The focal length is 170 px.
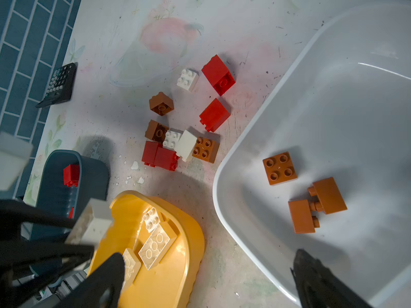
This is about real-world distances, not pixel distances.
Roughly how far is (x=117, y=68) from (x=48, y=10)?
402 mm

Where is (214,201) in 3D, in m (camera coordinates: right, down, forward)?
(0.010, 0.051, 0.196)

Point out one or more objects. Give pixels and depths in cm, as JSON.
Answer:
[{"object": "white container", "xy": [355, 106], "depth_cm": 20.4}]

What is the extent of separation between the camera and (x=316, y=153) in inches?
8.43

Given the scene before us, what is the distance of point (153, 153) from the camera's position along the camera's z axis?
1.047ft

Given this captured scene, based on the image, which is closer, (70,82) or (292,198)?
(292,198)

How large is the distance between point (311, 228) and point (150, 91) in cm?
36.0

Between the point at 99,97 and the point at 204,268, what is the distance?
46.2 cm

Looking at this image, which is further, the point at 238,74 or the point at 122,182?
the point at 122,182

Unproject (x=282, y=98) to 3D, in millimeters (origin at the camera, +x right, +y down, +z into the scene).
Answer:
(88, -58, 200)

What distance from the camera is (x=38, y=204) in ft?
1.287

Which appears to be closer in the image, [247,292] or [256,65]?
[247,292]

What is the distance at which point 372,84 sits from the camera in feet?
0.656

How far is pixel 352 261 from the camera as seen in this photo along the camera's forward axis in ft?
0.584

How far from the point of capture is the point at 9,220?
0.474 feet

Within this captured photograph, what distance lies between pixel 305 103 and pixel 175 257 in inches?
11.30

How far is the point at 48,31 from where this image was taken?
59.9 centimetres

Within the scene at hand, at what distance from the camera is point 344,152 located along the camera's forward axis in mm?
201
